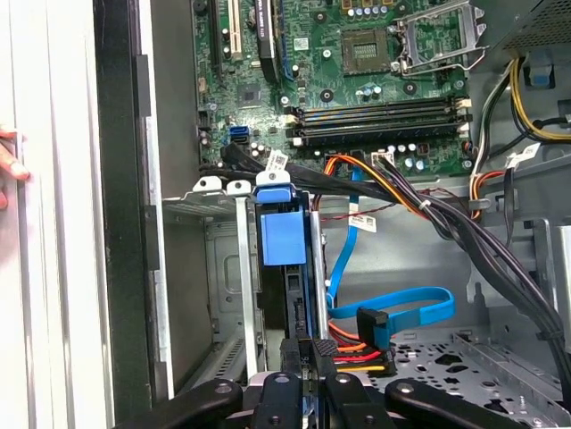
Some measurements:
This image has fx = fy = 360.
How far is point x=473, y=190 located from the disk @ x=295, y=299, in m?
Around 0.200 metres.
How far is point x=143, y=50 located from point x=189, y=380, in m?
Around 0.201 metres.
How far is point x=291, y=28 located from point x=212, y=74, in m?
Around 0.086 metres.
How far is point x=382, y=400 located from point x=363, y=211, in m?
Around 0.190 metres.
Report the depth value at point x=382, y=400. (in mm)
Its depth is about 104 millimetres.
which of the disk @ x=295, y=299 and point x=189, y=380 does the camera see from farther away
That would be point x=189, y=380.
